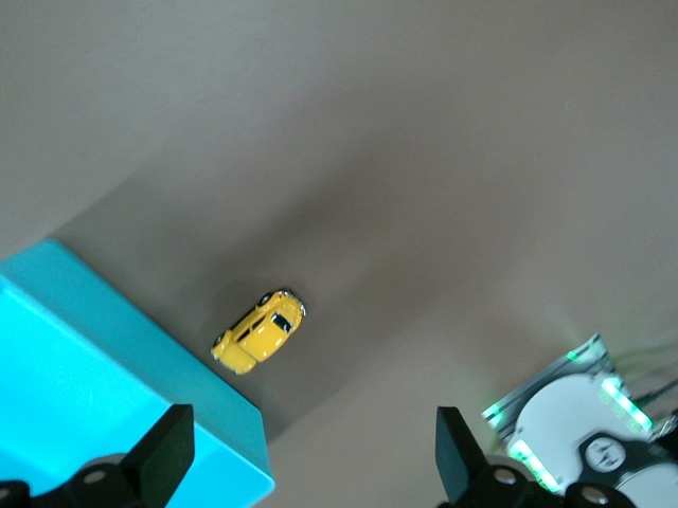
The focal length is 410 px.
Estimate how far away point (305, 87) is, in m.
0.37
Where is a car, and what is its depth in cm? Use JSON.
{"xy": [260, 331], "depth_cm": 42.6}
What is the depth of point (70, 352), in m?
0.42
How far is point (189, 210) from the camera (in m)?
0.39
